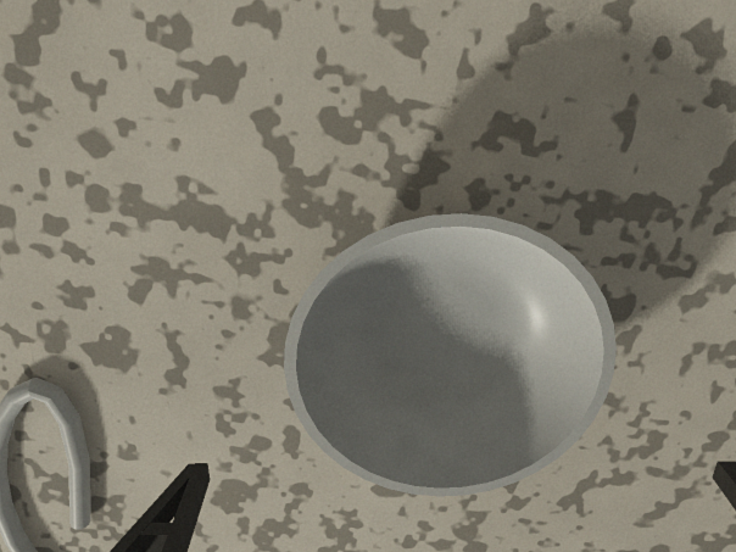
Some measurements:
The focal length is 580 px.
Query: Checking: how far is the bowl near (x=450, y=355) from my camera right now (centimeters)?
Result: 16.6 centimetres
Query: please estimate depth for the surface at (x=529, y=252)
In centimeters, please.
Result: 14.0 centimetres
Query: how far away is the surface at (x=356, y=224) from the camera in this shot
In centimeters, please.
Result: 15.5 centimetres
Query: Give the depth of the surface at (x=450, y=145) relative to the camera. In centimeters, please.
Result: 14.6 centimetres
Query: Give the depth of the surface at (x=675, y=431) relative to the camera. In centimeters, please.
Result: 18.1 centimetres
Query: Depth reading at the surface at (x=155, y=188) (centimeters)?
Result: 15.2 centimetres
